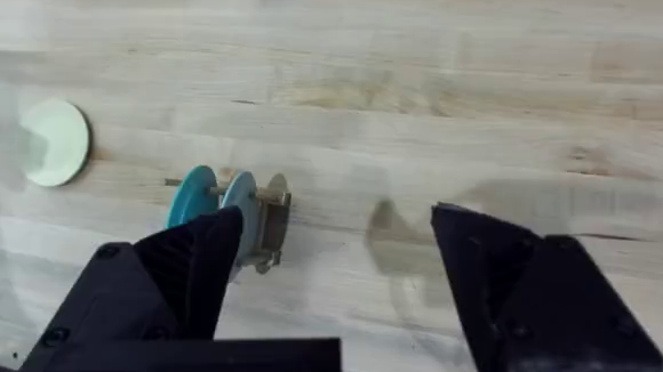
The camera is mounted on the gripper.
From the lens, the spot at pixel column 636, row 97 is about 39.5 centimetres away.
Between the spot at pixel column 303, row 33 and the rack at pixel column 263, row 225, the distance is 22.6 centimetres.
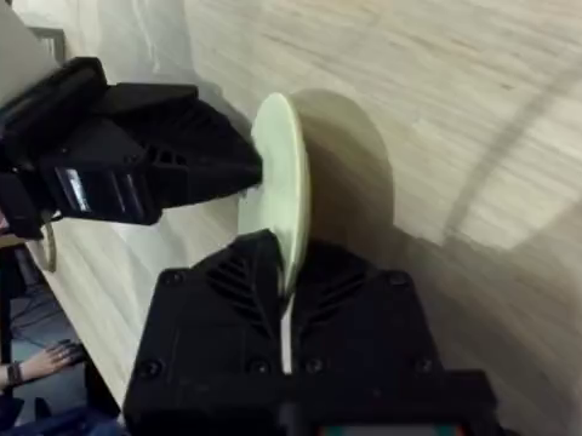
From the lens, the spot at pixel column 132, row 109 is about 23.7 centimetres away.
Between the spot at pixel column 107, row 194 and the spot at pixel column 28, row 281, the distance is 322.7 centimetres.
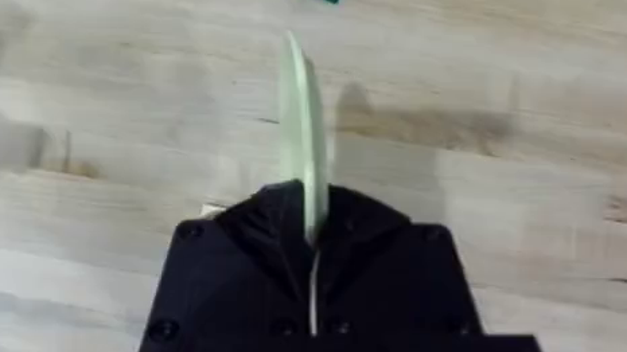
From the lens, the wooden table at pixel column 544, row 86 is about 50.6 centimetres away.
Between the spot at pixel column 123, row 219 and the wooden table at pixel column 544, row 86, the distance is 46.2 centimetres.
